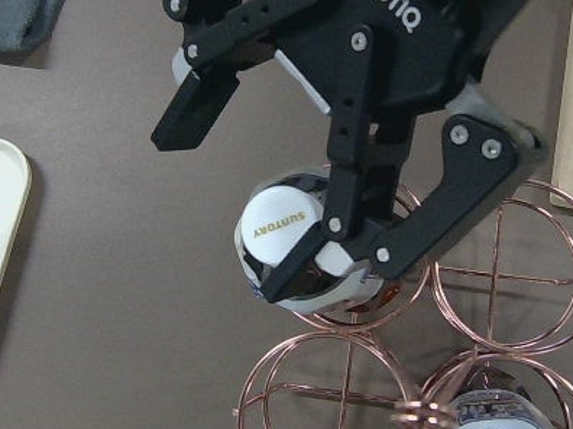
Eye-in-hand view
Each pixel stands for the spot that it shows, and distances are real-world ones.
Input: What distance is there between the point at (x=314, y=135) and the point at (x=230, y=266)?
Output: ~11.5 cm.
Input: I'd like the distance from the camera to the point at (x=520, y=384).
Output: ~43.5 cm.
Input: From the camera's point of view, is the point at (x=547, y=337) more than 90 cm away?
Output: No.
